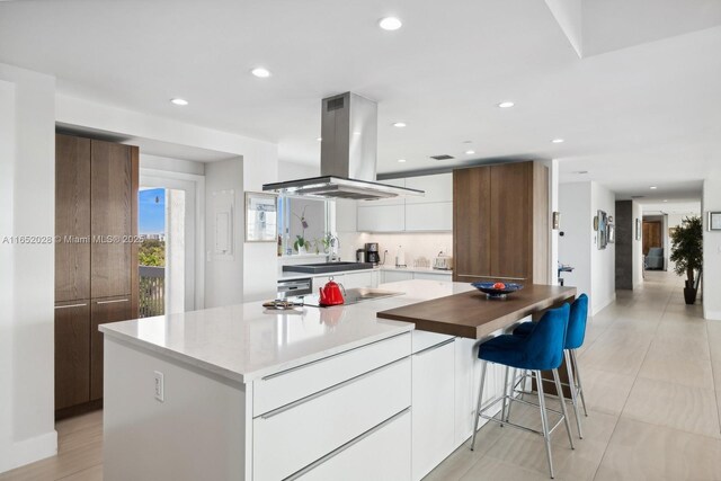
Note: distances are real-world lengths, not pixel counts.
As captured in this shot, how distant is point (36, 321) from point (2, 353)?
24 centimetres

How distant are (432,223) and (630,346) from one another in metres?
2.98

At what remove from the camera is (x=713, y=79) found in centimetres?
281

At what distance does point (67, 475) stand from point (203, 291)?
2.49 meters

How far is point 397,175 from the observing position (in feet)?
22.6

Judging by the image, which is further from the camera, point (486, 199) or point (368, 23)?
point (486, 199)

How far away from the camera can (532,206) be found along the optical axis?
17.1ft

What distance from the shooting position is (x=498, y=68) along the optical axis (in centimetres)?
263

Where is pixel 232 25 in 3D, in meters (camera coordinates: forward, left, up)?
(2.10, 0.62, 1.05)

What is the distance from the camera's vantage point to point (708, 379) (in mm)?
4191

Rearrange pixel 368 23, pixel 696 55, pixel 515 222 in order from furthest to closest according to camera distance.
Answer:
pixel 515 222 → pixel 696 55 → pixel 368 23

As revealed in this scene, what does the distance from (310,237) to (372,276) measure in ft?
3.61

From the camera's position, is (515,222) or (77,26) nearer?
(77,26)

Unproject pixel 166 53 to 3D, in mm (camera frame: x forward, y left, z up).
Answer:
(2420, 1095, 1054)

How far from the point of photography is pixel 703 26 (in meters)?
2.17

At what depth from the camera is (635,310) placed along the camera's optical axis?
8102 mm

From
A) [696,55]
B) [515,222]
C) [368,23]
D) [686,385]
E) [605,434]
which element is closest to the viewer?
[368,23]

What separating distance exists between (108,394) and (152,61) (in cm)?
187

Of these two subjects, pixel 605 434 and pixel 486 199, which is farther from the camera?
pixel 486 199

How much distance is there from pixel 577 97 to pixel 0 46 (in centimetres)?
369

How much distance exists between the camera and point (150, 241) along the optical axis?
4363 millimetres

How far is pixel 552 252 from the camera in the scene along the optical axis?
5746 mm

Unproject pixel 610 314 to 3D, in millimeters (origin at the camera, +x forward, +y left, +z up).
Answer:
(7629, -4432, -1320)
